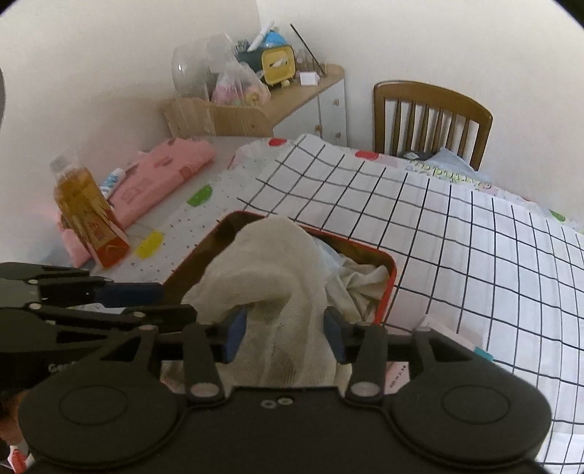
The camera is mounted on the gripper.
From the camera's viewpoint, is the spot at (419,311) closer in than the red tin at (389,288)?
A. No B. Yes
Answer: A
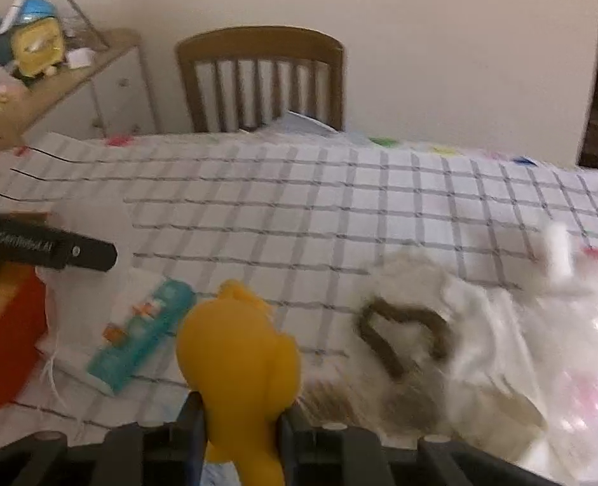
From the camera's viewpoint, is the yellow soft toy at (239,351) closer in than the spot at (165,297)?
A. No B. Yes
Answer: B
